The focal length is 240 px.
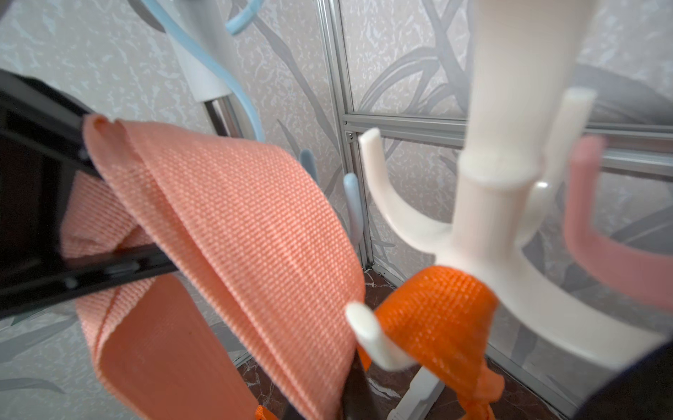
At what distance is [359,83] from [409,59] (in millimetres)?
124

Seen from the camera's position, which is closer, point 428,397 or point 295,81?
point 428,397

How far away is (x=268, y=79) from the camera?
44.5 centimetres

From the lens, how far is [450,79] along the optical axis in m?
0.349

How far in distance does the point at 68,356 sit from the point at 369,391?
1.992ft

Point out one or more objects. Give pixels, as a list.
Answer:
- white hook (368, 337)

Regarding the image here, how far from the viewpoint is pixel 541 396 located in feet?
1.314

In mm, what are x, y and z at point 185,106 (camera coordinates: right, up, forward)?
(-249, 159, 388)

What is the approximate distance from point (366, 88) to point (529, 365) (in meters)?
0.559

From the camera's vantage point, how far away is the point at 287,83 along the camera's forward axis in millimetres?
465

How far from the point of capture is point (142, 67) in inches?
13.60

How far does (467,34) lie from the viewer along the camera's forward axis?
1.020 feet

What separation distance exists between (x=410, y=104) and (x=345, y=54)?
17.9cm

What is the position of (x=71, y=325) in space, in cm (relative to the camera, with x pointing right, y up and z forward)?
(-44.7, -18.2, 38.6)

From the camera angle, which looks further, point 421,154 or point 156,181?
point 421,154

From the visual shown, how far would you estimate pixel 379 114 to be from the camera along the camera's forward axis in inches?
18.38

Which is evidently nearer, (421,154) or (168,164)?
(168,164)

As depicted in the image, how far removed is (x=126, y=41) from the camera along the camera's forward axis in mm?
329
